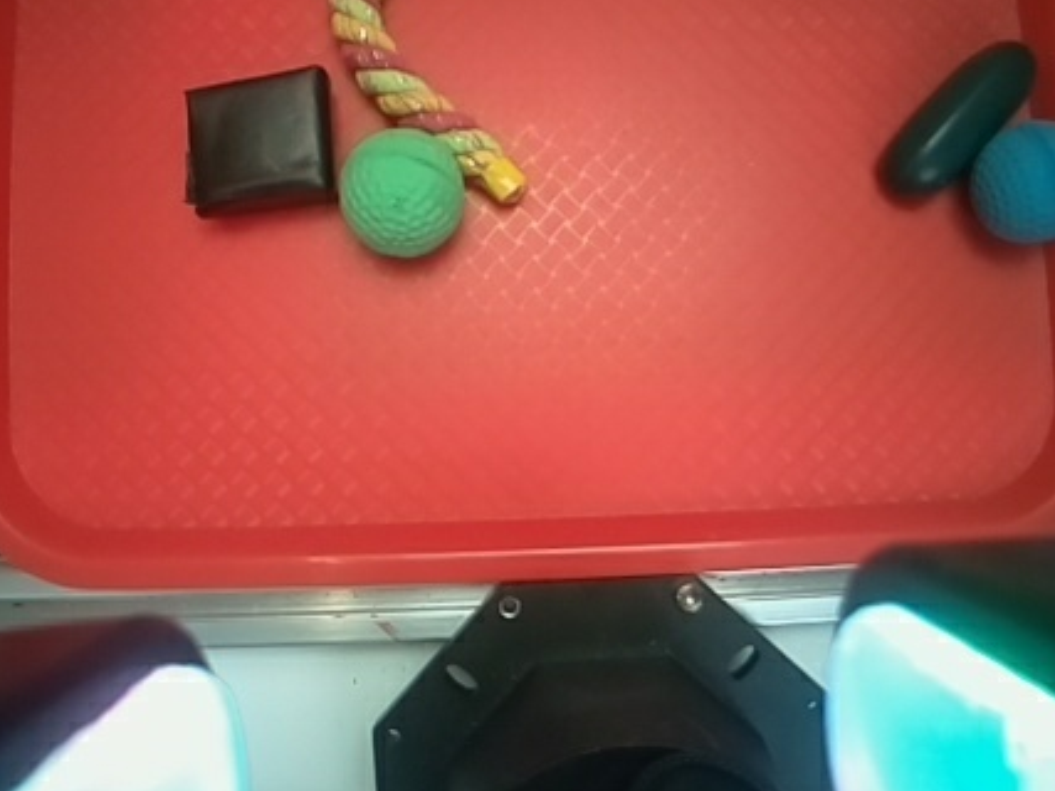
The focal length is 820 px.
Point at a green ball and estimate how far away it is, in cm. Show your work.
Location: (403, 194)
Opposite edges: (403, 129), (403, 258)
Span in pixels = 258 - 129 = 129 px
Real span ≈ 4.1 cm
Distance = focal length · real span / span in pixels = 820 · 4.1 / 129 = 26.1 cm
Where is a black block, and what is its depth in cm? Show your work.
Location: (260, 139)
Opposite edges: (188, 149), (331, 134)
Span in pixels = √((331 - 188)² + (149 - 134)²) = 144 px
Real span ≈ 4.8 cm
Distance = focal length · real span / span in pixels = 820 · 4.8 / 144 = 27.3 cm
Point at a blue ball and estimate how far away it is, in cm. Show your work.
Location: (1031, 184)
Opposite edges: (1035, 119), (1035, 243)
Span in pixels = 243 - 119 = 124 px
Real span ≈ 4.2 cm
Distance = focal length · real span / span in pixels = 820 · 4.2 / 124 = 27.8 cm
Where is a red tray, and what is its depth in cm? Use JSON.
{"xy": [534, 490], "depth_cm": 28.3}
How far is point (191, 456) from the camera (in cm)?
27.9
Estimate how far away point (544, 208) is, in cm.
28.8
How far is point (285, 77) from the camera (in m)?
0.269
